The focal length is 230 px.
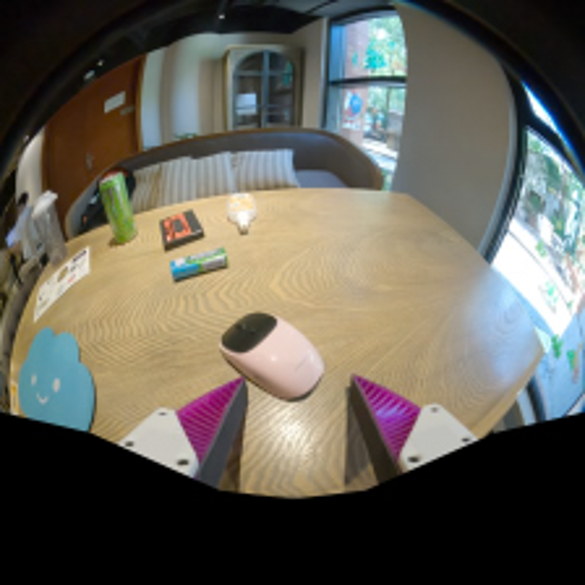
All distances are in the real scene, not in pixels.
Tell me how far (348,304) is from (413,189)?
1.060 metres

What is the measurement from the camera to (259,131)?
1.182m

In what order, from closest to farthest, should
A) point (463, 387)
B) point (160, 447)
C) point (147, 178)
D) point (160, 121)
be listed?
point (160, 447), point (463, 387), point (147, 178), point (160, 121)

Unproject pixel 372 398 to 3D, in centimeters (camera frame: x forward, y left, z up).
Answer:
(11.8, -4.7, -6.3)

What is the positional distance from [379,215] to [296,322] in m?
0.362

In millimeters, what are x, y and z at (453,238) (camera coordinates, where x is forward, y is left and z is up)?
(443, -389, 129)

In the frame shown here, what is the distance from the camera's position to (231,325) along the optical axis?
251mm

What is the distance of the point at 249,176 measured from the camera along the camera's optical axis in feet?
3.450

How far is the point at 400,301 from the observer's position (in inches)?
11.28

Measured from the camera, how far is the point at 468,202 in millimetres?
675

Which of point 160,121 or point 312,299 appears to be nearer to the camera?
point 312,299

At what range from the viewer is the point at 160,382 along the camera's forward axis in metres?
0.193

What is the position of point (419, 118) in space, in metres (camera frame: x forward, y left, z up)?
(0.745, -0.636, 0.872)

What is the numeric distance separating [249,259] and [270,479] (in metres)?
0.288

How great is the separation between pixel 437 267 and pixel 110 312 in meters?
0.538

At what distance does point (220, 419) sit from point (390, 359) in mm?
189

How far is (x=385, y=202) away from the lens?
543 mm

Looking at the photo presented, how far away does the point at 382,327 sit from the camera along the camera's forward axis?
0.254m

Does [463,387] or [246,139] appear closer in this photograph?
[463,387]

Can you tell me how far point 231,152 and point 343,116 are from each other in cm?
123.2

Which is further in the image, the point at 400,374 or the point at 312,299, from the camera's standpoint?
the point at 312,299

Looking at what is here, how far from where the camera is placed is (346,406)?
18.9 cm

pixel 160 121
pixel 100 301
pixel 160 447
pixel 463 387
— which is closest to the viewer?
pixel 160 447
